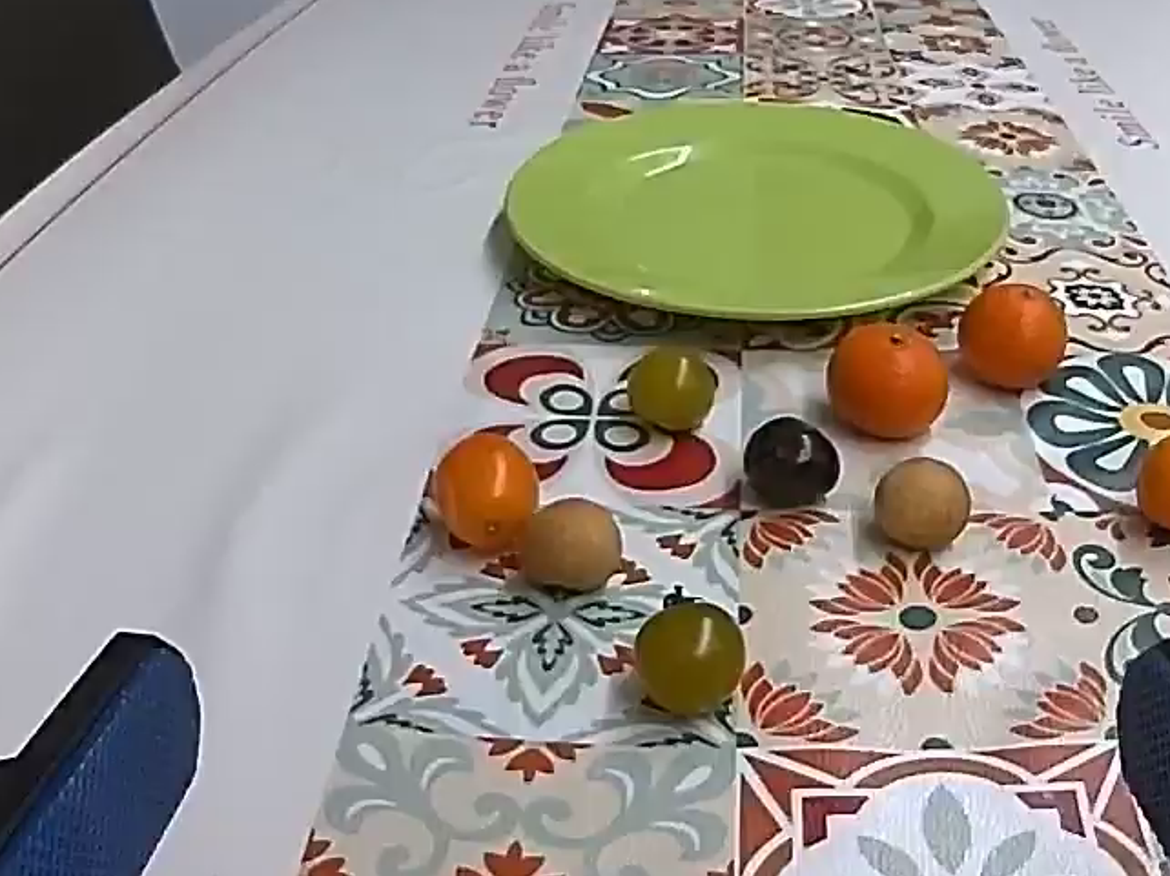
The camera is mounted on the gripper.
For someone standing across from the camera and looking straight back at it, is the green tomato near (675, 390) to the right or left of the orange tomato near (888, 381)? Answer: Right
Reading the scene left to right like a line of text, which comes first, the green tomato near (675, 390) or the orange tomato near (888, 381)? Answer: The green tomato
